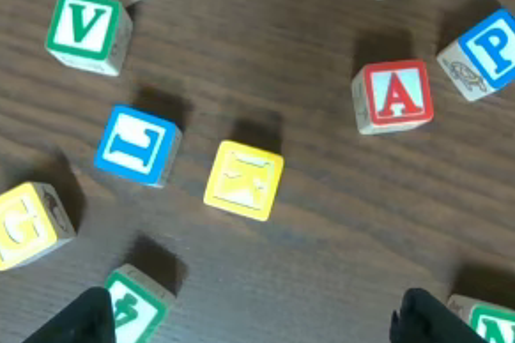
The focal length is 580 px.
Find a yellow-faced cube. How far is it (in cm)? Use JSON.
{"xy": [23, 225], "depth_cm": 25.4}
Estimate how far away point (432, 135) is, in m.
0.294
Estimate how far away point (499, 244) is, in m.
0.286
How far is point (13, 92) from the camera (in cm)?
29.4
